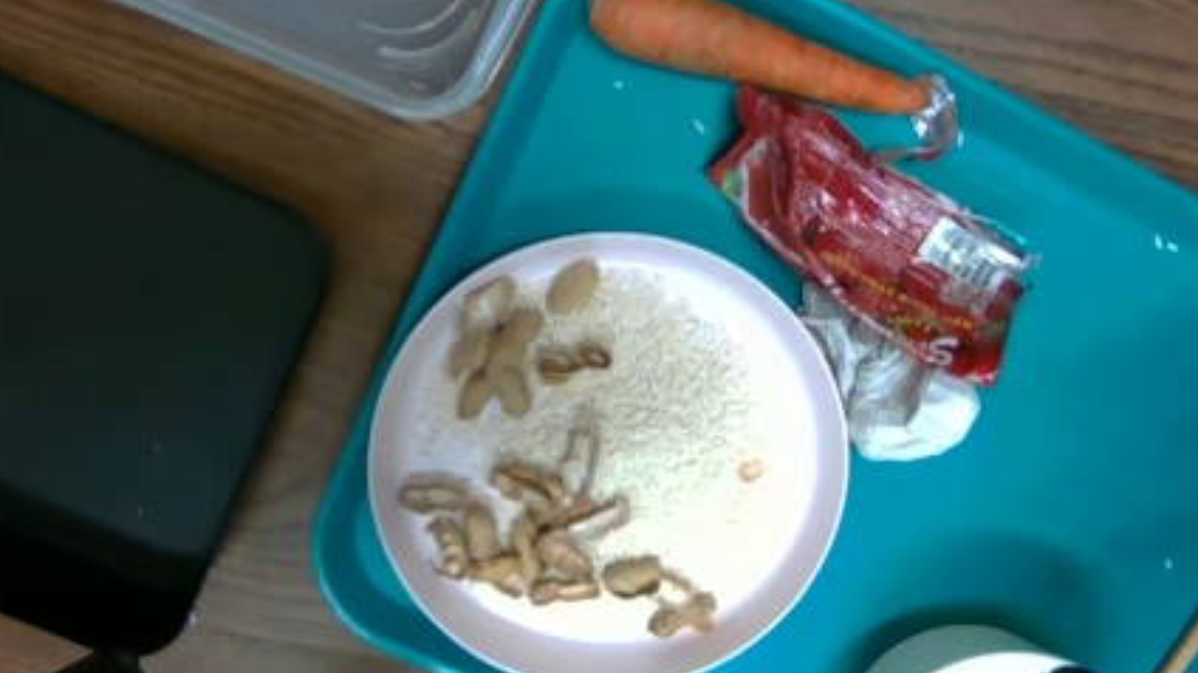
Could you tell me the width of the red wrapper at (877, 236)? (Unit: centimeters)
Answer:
5.3 centimetres.
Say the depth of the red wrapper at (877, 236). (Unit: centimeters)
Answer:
34.6 centimetres.
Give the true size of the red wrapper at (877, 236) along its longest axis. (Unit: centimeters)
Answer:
12.3 centimetres.
